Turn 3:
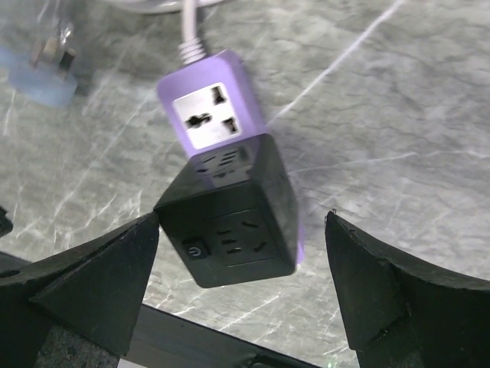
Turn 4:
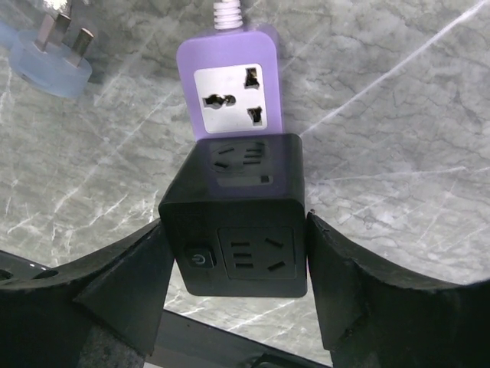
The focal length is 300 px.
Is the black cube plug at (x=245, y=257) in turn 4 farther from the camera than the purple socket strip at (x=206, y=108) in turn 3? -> No
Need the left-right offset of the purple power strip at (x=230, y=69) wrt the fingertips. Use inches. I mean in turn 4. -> 0.2 inches left
